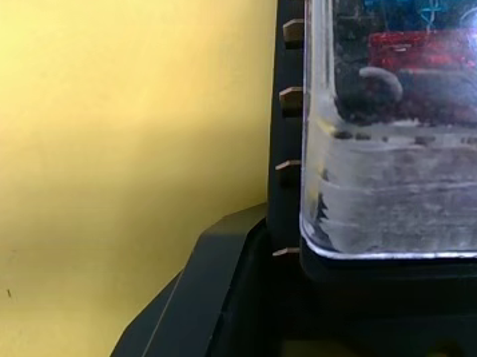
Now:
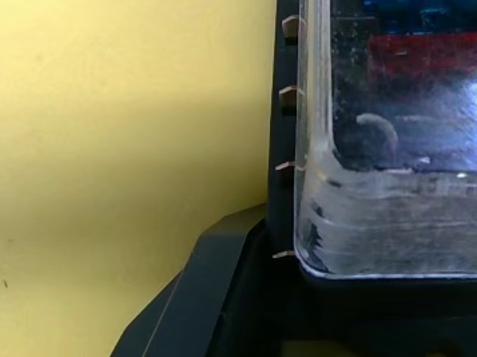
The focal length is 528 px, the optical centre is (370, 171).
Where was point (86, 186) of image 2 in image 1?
[89, 197]
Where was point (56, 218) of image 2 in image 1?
[60, 229]
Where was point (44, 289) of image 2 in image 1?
[47, 298]
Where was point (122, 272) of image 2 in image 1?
[124, 280]
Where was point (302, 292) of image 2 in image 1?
on the gripper
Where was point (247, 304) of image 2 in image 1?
on the gripper
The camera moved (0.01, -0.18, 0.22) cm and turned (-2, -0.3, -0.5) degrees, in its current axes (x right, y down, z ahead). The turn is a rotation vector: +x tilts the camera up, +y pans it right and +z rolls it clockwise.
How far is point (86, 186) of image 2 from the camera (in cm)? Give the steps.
In image 1: (89, 197)
Lens distortion: small
With the camera's turn undone = (89, 197) rotated by (2, 0.3, 0.5) degrees = (93, 176)
Shift in y = 176 - 186 = -10 px
Pixels from centre = 176 - 171 = 5 px
Depth = (focal length * move down - pixels from centre * move ahead) / shift = (528 * (-0.18) - 5 * 0.22) / (-10) = (-95.04 - 1.1) / (-10) = -96.14 / (-10) = 9.6 cm
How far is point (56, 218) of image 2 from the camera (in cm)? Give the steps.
In image 1: (60, 229)
Lens distortion: small
With the camera's turn undone = (60, 229) rotated by (2, 0.3, 0.5) degrees = (64, 208)
Shift in y = 208 - 218 = -10 px
Pixels from centre = 208 - 171 = 37 px
Depth = (focal length * move down - pixels from centre * move ahead) / shift = (528 * (-0.18) - 37 * 0.22) / (-10) = (-95.04 - 8.14) / (-10) = -103.18 / (-10) = 10.3 cm
